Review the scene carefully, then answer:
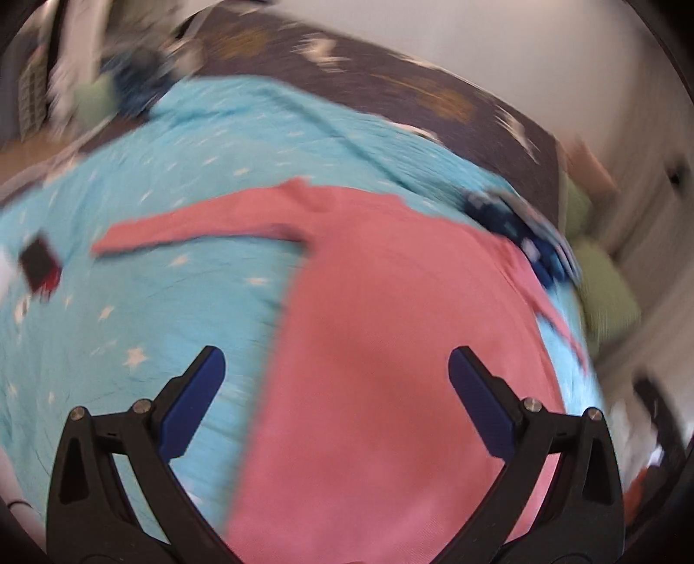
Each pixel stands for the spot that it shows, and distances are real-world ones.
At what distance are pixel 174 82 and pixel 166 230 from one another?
2.799 feet

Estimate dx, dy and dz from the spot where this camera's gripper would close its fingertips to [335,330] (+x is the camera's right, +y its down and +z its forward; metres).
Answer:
(0.000, 0.012, 0.092)

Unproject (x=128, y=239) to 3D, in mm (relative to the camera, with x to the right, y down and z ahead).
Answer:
(-296, -51, 294)

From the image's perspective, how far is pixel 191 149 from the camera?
50.7 centimetres

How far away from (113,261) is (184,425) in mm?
324

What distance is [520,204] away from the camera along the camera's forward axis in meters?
0.446

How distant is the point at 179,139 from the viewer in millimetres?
542

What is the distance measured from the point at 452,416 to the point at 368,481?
0.311 ft

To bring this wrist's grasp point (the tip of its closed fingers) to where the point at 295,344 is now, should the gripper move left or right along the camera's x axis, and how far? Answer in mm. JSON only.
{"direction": "left", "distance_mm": 32}

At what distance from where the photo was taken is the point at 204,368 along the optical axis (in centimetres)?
8.8

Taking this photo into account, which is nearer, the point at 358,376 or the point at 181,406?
the point at 181,406

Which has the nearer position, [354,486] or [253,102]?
[354,486]

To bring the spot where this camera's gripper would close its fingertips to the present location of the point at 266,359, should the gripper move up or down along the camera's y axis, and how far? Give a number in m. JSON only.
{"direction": "down", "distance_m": 0.032}

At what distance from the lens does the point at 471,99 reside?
2.841 feet

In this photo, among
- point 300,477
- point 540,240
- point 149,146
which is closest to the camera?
point 300,477

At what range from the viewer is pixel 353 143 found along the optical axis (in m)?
0.699

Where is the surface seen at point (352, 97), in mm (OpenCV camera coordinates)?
(60, -646, 816)

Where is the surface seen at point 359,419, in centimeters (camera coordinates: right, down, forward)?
(1.8, 10.7, 17.6)

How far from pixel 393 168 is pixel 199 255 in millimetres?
602

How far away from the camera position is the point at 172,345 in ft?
0.611

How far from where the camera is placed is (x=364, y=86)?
827 mm

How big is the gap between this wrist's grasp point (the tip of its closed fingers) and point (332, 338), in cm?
8.8

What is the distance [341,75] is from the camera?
32.39 inches

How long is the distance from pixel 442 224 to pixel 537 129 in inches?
43.15

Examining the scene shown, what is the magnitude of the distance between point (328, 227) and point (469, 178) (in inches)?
26.98

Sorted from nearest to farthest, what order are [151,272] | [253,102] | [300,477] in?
1. [300,477]
2. [151,272]
3. [253,102]

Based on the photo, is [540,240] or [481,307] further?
[540,240]
